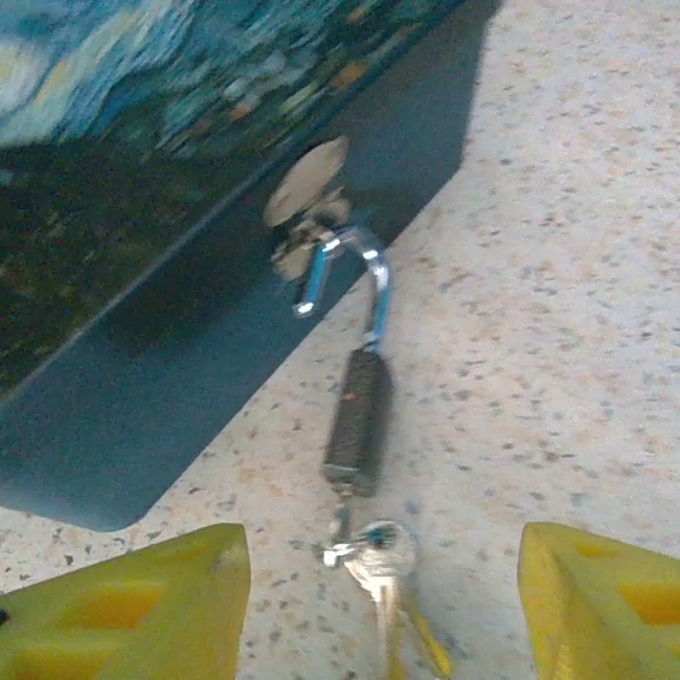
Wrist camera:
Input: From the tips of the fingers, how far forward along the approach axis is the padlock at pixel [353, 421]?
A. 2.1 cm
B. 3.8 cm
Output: B
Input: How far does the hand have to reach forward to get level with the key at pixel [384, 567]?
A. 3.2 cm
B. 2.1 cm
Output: A
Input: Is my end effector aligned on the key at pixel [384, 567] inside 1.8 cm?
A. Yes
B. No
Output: B
